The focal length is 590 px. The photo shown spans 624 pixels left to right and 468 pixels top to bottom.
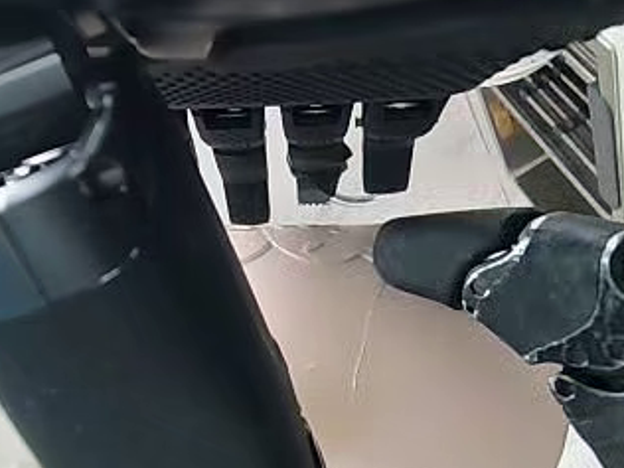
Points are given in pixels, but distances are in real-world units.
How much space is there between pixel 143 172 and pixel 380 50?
0.084 ft

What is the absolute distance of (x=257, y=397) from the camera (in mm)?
72

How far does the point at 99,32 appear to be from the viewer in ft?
0.173

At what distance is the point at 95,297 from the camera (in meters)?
0.058

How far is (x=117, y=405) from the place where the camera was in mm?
63

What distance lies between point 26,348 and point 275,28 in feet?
0.130

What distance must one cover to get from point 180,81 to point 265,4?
0.100 ft

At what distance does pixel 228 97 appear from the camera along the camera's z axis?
3.41 inches

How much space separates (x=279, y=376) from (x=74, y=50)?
4.8cm

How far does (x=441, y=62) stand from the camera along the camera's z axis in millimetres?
69

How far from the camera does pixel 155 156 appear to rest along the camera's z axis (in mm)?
60

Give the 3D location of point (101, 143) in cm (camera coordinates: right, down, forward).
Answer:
(-2.0, -0.9, 5.5)

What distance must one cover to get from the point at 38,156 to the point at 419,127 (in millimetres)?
94

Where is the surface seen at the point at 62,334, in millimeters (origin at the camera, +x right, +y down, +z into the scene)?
(-26, 10, 58)

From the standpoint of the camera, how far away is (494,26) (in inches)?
2.16

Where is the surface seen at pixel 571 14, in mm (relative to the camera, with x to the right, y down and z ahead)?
(22, -19, 55)

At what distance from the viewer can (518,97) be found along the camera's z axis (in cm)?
84.4
